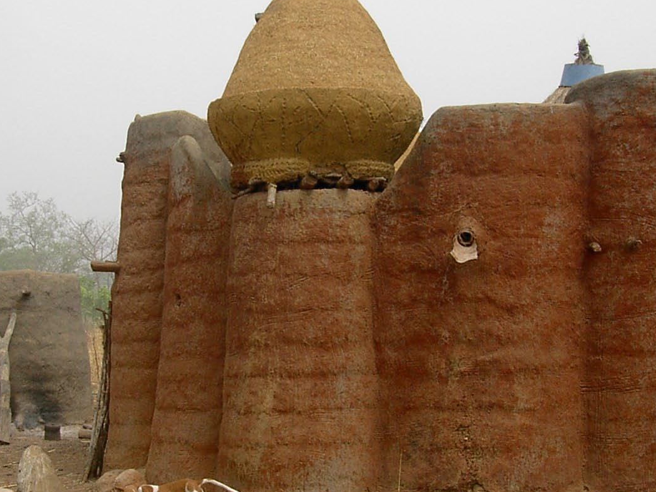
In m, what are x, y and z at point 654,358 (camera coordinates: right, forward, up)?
(2.61, 8.13, -0.90)

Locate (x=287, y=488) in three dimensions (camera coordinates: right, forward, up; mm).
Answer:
(-334, 8277, -1995)

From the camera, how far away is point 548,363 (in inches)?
322

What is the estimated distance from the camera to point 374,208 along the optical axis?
883 cm

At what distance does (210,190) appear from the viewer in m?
9.75

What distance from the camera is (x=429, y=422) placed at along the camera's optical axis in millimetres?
8260

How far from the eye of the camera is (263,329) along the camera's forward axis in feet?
28.1

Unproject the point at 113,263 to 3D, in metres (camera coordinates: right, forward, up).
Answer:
(-2.42, 11.32, -0.19)

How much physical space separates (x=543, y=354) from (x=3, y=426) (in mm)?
9729

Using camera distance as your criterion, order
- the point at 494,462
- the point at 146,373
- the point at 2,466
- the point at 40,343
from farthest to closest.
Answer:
the point at 40,343 → the point at 2,466 → the point at 146,373 → the point at 494,462

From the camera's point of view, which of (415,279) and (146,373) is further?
(146,373)

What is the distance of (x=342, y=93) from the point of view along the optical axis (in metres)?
8.77

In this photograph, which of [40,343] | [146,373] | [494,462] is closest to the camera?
[494,462]

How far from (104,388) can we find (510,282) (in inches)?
212

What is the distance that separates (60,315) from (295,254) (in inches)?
378

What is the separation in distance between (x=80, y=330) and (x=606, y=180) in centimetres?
1121

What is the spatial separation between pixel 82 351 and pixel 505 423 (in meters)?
10.7

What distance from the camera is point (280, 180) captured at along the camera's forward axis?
29.0ft

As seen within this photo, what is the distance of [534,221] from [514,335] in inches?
37.5

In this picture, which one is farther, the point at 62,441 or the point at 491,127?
the point at 62,441

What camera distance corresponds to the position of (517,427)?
26.4 ft

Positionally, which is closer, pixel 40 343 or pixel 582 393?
pixel 582 393

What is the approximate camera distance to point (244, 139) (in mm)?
9053
